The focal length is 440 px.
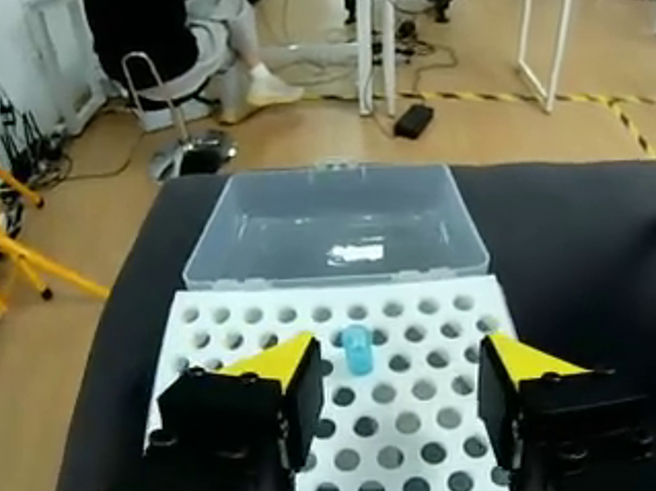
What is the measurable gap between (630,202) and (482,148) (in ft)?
4.532

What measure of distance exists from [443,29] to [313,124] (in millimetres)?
1286

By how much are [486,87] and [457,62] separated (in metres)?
0.303

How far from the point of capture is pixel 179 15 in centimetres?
117.6

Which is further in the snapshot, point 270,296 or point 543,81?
point 543,81

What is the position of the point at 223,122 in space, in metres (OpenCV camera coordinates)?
(-0.478, -0.531, 1.856)

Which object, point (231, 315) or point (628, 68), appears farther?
point (628, 68)

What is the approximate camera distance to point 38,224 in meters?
1.532

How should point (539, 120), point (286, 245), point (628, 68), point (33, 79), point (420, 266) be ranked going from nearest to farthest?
1. point (420, 266)
2. point (286, 245)
3. point (539, 120)
4. point (33, 79)
5. point (628, 68)

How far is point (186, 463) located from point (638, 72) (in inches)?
108.21

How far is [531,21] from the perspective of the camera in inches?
96.78

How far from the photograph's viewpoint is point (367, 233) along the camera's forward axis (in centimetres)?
24.8

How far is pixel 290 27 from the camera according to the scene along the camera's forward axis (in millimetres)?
2620

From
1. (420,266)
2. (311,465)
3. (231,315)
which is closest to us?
(311,465)

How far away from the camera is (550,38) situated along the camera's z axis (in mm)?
2242

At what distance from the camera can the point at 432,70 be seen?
6.633 feet

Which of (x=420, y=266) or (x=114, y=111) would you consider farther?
(x=114, y=111)

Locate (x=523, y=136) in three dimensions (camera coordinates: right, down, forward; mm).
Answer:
(776, -424, 1580)

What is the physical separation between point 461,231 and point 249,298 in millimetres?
110

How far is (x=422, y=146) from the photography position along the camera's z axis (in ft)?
5.242

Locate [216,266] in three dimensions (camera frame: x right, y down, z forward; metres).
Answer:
(-0.056, 0.012, 0.218)

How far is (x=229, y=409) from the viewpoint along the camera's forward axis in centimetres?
9.4

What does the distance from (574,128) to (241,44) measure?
4.642ft
